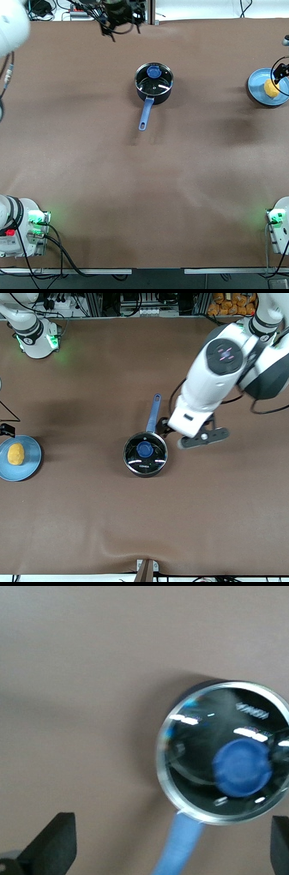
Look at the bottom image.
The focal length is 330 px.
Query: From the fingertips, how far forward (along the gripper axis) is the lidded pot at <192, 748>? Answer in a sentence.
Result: Depth-wise, along the approach, the lidded pot at <192, 748> lies in front of the fingers by 23.7 centimetres.
